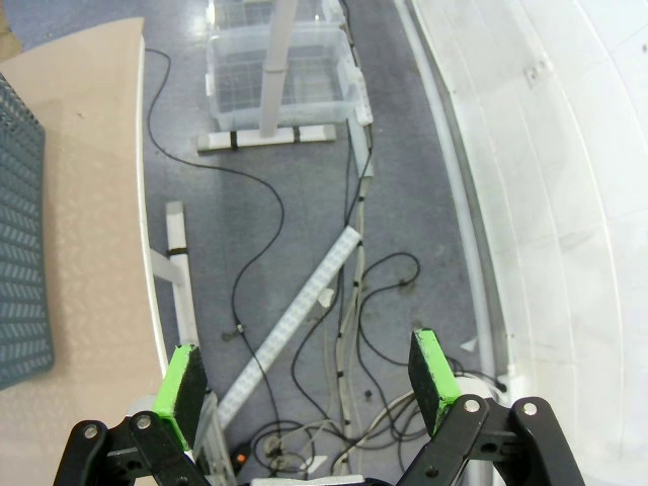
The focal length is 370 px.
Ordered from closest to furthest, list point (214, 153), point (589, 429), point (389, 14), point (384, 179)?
point (589, 429)
point (214, 153)
point (384, 179)
point (389, 14)

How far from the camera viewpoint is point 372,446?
1.19 metres

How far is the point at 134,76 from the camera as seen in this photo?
34.3 cm

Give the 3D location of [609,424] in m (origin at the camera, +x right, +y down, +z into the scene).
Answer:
(0.843, 0.508, 0.757)

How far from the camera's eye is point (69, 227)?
309 mm

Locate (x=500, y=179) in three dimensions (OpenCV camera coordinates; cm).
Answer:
(62.6, -26.0, 118.2)

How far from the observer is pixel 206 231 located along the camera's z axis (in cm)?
119.5

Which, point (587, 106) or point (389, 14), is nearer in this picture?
point (587, 106)

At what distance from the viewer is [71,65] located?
1.088ft

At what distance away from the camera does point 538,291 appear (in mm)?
1070

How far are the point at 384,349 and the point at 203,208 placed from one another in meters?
0.80

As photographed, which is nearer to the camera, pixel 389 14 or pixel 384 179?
pixel 384 179

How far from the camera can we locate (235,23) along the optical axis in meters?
1.30

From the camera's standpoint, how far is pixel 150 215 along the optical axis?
3.836ft

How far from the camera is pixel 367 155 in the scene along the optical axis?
1.32 m

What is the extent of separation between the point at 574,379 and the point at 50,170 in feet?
4.37

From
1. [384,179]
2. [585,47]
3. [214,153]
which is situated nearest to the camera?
[585,47]

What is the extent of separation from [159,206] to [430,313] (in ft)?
3.41

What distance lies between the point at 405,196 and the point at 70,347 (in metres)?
1.23

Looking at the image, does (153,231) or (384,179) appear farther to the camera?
(384,179)

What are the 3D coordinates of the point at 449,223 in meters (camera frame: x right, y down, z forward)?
(0.482, -0.115, 1.358)

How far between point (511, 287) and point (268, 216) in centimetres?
89.8

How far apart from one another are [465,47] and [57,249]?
1457 mm
